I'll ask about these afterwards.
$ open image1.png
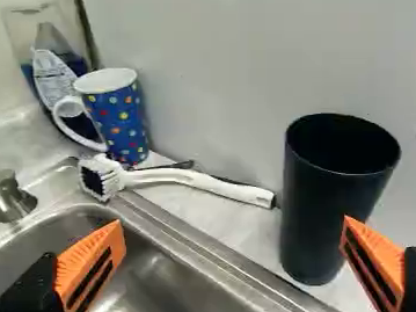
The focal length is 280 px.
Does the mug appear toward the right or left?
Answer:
left
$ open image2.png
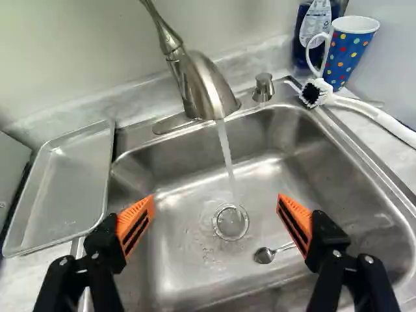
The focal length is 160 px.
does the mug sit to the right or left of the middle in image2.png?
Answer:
right
